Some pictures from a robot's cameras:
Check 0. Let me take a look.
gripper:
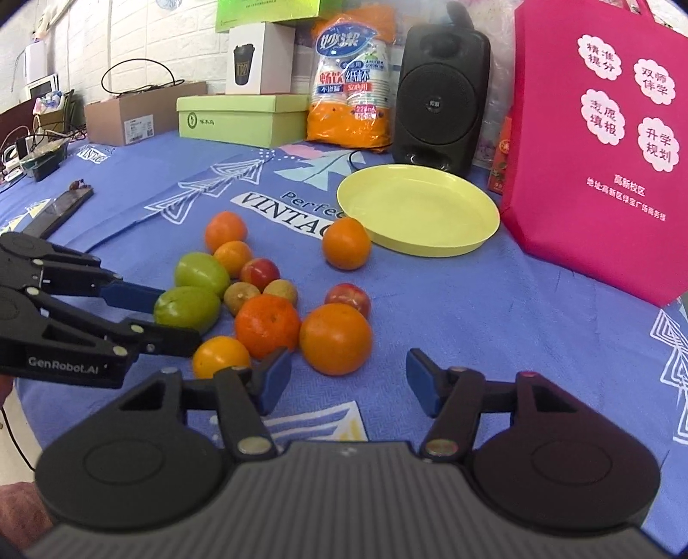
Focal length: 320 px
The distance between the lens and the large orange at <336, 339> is 17.7 centimeters.
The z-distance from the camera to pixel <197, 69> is 66.7 centimeters.
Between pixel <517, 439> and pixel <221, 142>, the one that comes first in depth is pixel <517, 439>.
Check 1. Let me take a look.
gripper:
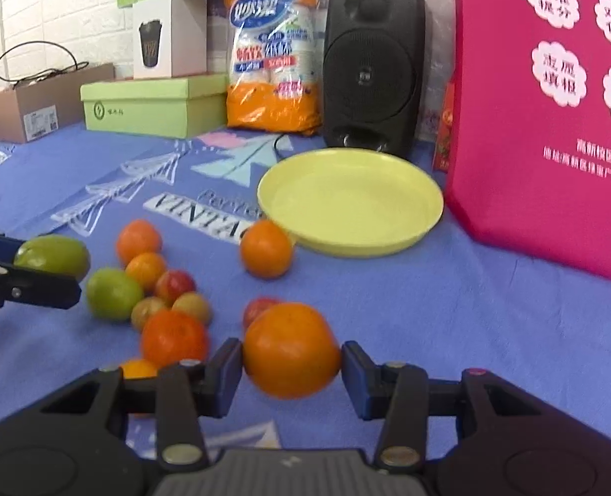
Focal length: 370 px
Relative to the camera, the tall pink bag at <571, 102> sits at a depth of 28.1 centimeters.
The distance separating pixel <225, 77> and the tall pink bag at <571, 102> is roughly 49.0 centimeters.
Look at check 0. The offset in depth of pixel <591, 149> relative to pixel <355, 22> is -15.6 centimeters.
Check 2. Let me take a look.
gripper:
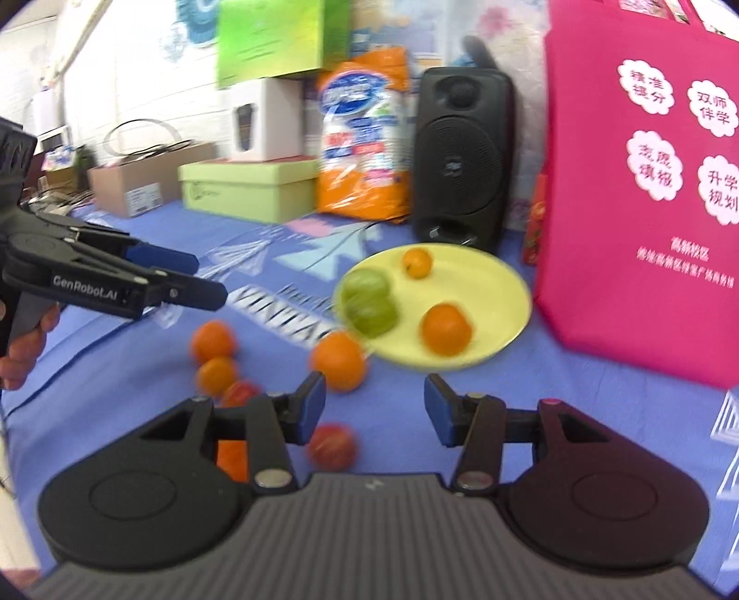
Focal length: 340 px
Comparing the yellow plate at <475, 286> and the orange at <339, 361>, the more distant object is the yellow plate.
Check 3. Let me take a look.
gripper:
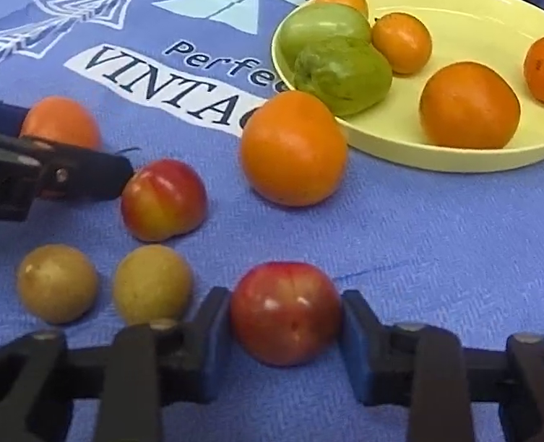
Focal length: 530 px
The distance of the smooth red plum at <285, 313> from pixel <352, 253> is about 7.0 centimeters.
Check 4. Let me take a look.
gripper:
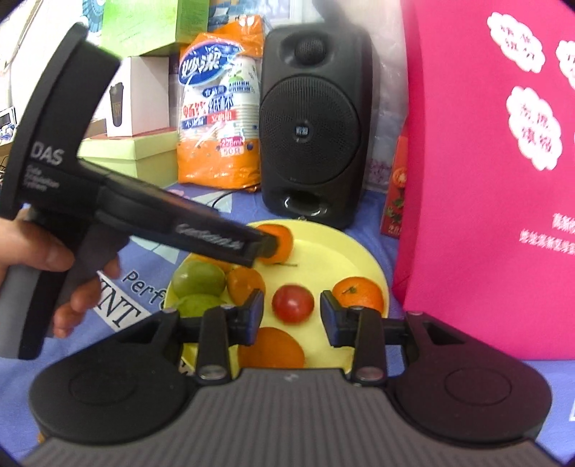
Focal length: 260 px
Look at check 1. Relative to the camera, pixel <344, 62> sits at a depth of 41.5 centimeters.
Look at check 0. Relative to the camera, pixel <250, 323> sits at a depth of 18.1 centimeters.
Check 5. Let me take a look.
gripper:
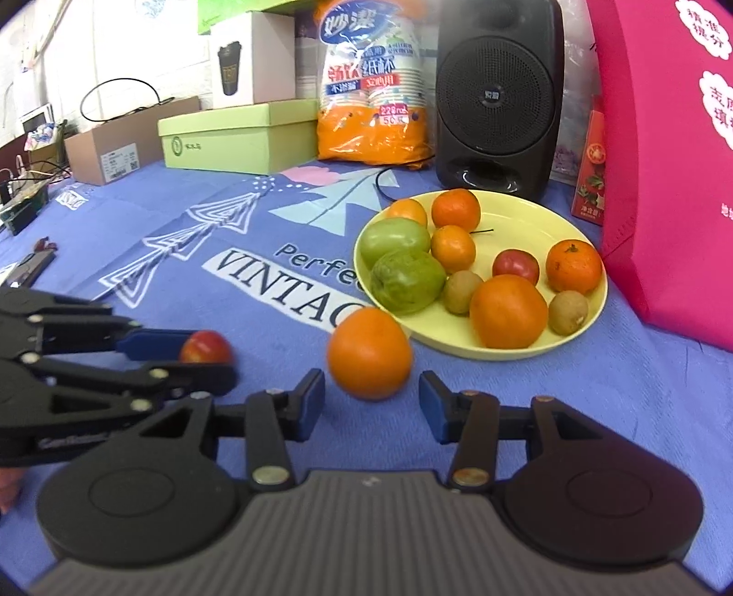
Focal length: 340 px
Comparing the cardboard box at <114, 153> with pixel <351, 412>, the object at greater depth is the cardboard box at <114, 153>.
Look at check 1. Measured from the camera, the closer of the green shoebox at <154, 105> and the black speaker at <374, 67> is the black speaker.
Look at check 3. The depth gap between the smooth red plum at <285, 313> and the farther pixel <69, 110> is 8.5 centimeters.
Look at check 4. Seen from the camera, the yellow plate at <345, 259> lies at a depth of 25.0 centimeters.
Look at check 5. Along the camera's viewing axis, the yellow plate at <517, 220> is 28.0 centimeters out.
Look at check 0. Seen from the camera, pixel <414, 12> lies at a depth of 40.6 centimeters.
